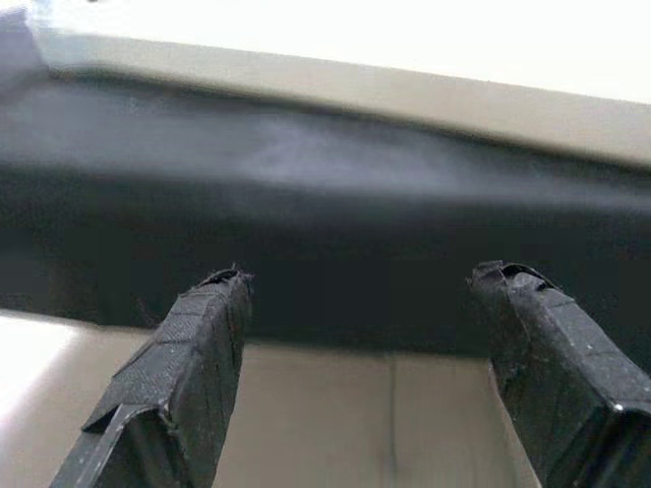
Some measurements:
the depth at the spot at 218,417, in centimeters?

Its depth is about 8.0 centimeters.

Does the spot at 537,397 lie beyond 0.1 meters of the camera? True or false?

False.

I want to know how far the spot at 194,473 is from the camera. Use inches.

It's about 2.8 inches away.

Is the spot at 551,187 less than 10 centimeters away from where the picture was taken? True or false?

False.

